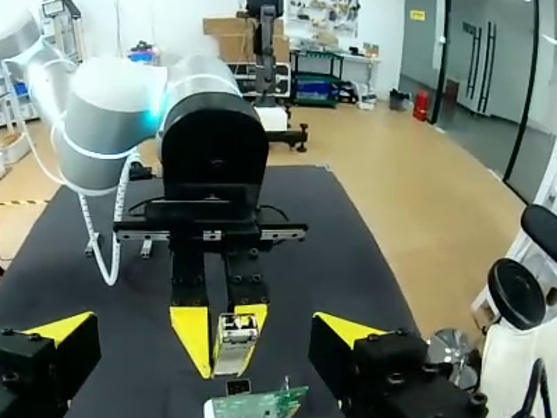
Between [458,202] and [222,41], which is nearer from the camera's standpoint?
[458,202]

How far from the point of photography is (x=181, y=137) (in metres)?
0.17

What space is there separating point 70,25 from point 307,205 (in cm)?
371.1

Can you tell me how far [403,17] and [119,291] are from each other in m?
4.85

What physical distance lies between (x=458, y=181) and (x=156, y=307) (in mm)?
2827

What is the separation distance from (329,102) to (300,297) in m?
3.58

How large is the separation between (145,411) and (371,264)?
1.297ft

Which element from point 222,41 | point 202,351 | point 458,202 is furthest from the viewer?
point 222,41

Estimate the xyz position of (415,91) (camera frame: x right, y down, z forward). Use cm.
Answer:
(215.6, -174.1, 387.4)

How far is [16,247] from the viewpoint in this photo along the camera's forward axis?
1.30m

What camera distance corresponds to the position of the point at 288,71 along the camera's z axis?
3.00 m

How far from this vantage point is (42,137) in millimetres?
2687

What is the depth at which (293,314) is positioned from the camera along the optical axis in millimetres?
384

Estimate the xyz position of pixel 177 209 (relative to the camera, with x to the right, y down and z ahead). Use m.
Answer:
(-0.066, 0.000, 0.187)

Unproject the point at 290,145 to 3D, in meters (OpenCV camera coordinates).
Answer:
(0.117, -0.569, 2.625)

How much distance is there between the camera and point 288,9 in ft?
10.32

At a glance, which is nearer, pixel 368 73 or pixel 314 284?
pixel 314 284

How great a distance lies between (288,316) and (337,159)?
2239 millimetres

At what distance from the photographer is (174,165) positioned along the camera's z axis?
178mm

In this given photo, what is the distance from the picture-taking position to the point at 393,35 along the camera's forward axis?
3629mm

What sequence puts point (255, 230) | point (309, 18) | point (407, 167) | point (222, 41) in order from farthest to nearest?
1. point (309, 18)
2. point (222, 41)
3. point (407, 167)
4. point (255, 230)

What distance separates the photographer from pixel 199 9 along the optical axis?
2.85 meters

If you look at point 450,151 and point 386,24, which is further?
point 386,24
